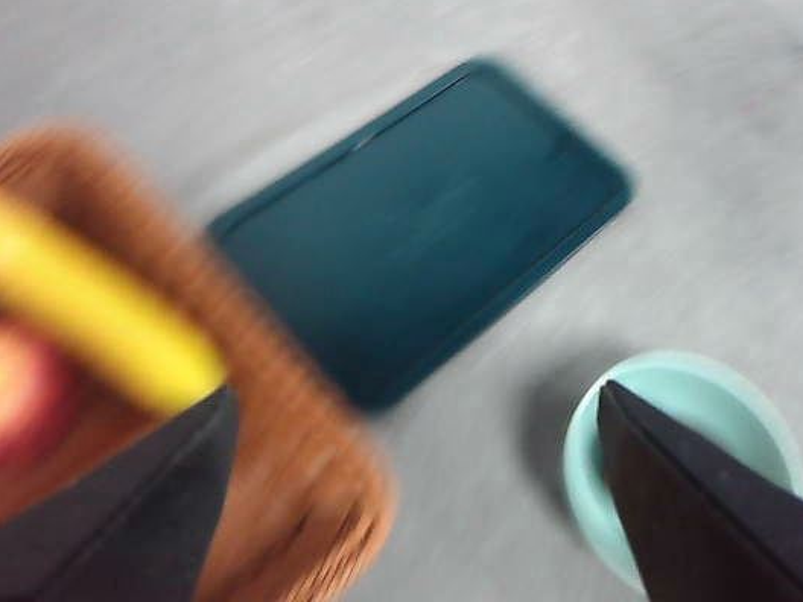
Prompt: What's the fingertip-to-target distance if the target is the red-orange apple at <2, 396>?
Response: 10.3 in

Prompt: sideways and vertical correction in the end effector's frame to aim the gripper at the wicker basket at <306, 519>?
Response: left 2.3 in / down 7.3 in

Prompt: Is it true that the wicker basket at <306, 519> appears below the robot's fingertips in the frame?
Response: yes

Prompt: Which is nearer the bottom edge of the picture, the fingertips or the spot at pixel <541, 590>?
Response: the spot at pixel <541, 590>

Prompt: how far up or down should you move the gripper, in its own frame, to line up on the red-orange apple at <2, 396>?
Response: down 4.0 in

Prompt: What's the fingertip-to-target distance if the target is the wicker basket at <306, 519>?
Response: 10.3 in

